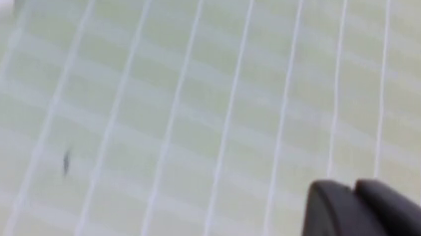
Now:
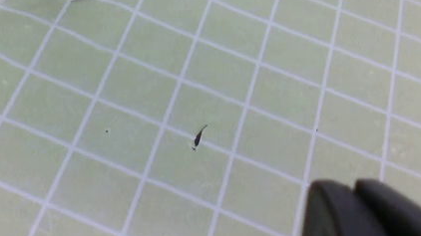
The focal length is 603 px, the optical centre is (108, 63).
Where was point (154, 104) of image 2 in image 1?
[29, 131]
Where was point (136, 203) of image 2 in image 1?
[11, 225]
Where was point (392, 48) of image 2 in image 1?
[236, 61]
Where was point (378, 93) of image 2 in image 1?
[220, 105]
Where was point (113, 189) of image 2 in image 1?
out of view
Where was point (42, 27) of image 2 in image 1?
out of view
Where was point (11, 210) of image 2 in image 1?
out of view
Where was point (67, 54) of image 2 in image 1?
out of view
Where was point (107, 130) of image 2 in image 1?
out of view
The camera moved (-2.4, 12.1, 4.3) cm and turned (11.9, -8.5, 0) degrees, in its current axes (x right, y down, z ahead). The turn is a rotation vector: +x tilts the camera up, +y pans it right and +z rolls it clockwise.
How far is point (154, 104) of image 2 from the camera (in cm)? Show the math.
Match in image 1: (29, 131)
Lens distortion: small
With the camera's turn undone = (29, 131) rotated by (-11.9, 8.5, 0) degrees = (118, 262)
Disparity in y = 262 - 104 = 158 px
Pixels from centre = 262 - 63 = 199 px
Depth = (focal length · move down - pixels from centre · move ahead) / disparity = (603 · 12.1 - 199 · 4.3) / 158 = (7296.3 - 855.7) / 158 = 6440.6 / 158 = 40.8 cm
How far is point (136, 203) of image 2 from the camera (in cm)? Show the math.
Match in image 1: (11, 225)
Lens distortion: small
With the camera's turn undone = (11, 225) rotated by (-11.9, 8.5, 0) degrees = (97, 366)
Disparity in y = 366 - 203 = 163 px
Pixels from centre = 366 - 63 = 303 px
Depth = (focal length · move down - pixels from centre · move ahead) / disparity = (603 · 12.1 - 303 · 4.3) / 163 = (7296.3 - 1302.9) / 163 = 5993.4 / 163 = 36.8 cm
